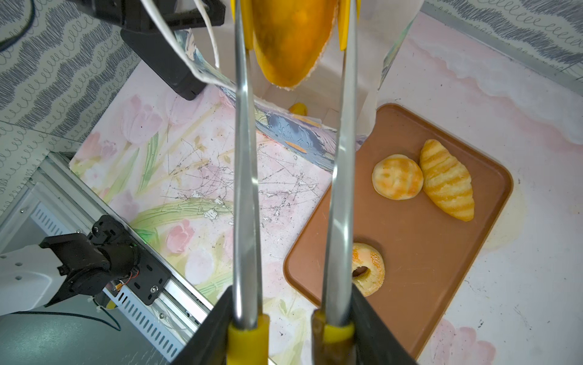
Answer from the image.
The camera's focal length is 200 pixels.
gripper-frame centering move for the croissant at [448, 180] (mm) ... 260 to the right / 65 down
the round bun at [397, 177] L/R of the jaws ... right
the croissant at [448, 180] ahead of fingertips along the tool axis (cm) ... 23.9
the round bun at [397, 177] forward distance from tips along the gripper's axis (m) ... 0.246
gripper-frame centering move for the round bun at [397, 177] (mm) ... 179 to the right / 63 down
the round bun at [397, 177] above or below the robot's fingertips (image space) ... above
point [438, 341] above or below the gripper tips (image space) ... below
